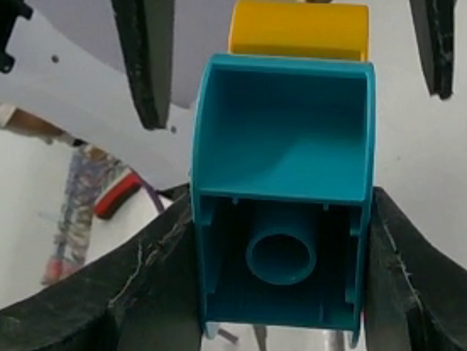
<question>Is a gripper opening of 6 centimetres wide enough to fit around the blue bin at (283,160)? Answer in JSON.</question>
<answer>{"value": true}</answer>
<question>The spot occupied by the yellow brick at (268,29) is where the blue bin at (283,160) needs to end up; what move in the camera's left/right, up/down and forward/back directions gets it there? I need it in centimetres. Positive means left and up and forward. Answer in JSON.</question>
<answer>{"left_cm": 0.4, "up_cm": 2.8, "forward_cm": 2.2}</answer>
